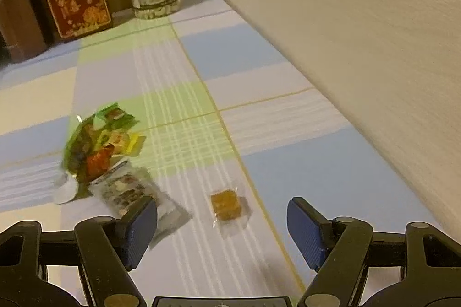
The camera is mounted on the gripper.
width of the small wrapped candy?
2.4 cm wide.

The small wrapped candy and the checked cloth: which of them is farther from the lens?
The farther one is the checked cloth.

how far between the small wrapped candy at column 228, row 204 and the checked cloth at column 267, row 125
11.3 cm

